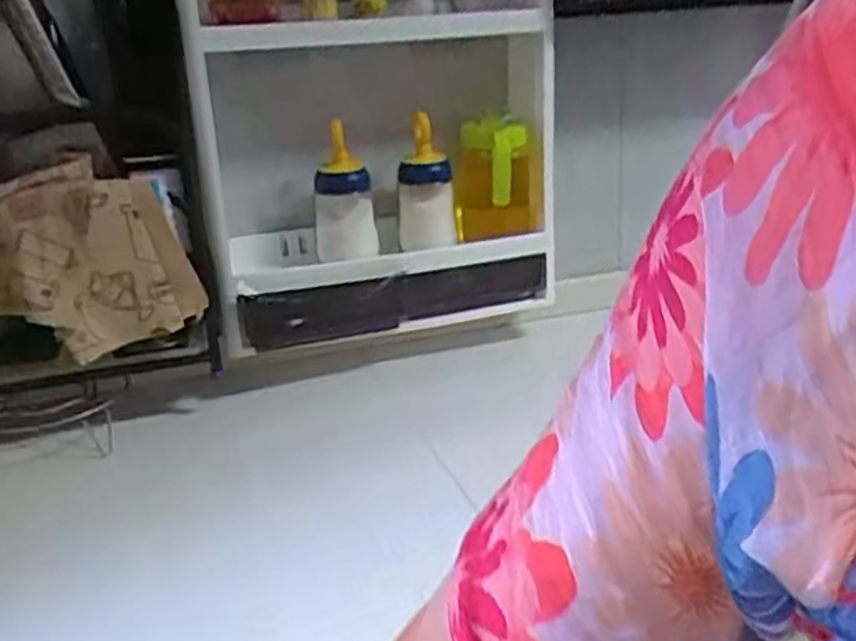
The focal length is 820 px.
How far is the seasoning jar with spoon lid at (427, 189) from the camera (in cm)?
100.6
